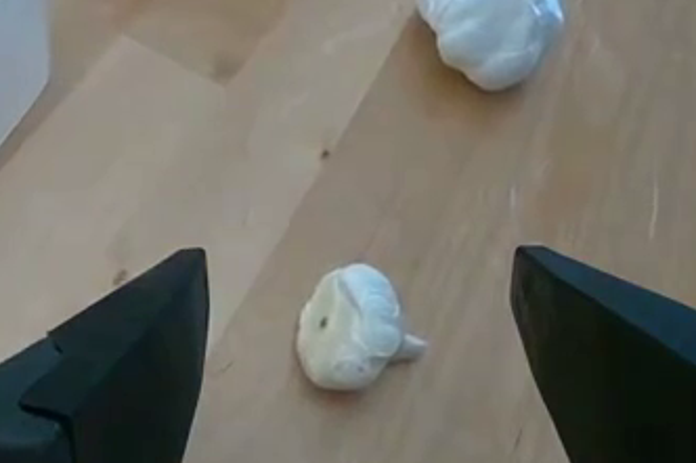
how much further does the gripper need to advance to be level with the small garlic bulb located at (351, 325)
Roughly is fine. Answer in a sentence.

In the gripper's forward direction, the gap from the tips to the small garlic bulb located at (351, 325) measures 7 cm.

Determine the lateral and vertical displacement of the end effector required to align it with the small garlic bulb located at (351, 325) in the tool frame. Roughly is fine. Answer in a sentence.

It's 1 cm to the right and 5 cm down in the gripper's frame.

